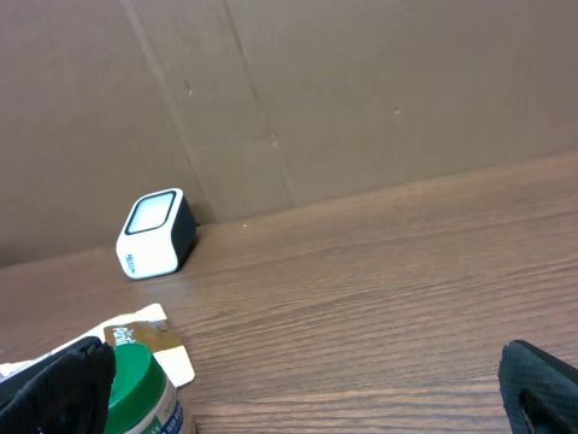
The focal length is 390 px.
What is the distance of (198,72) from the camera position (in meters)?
0.594

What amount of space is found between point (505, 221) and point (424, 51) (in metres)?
0.252

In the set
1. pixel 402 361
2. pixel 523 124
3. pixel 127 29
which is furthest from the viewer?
pixel 127 29

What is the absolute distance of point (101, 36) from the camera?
1.963 ft

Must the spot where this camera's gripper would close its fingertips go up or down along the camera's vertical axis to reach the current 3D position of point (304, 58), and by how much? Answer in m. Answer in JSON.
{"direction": "up", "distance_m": 0.259}

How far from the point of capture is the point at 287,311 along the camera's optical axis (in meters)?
0.415

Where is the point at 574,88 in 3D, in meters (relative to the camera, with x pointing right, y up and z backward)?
(0.386, 0.173, -0.497)

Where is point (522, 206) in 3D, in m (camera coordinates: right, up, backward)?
(0.278, 0.012, -0.446)

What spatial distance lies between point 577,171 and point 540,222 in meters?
0.135

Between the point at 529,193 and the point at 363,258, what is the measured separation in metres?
0.227

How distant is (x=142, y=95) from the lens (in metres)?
0.630

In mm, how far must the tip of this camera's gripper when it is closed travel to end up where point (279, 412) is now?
242

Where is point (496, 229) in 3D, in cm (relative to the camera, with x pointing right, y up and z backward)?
(23.4, -1.4, -42.4)

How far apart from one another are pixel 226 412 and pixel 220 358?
0.066 meters

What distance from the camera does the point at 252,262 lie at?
536 millimetres

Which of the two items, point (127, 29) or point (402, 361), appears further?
point (127, 29)

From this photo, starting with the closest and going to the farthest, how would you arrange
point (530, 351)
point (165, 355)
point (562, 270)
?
point (530, 351) → point (562, 270) → point (165, 355)

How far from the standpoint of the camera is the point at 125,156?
0.690m

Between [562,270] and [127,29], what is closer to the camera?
[562,270]

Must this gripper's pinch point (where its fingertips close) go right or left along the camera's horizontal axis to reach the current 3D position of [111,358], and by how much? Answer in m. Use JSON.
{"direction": "left", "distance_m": 0.050}

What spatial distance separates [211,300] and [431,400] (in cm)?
28.7

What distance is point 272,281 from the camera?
476 millimetres

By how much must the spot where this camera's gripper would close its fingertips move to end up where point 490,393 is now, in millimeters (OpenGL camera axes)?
(134, -89, -167)

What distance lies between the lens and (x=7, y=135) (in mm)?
724

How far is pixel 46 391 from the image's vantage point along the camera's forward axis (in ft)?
0.246

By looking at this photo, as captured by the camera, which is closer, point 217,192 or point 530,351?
point 530,351

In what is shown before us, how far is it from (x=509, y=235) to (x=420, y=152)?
213 millimetres
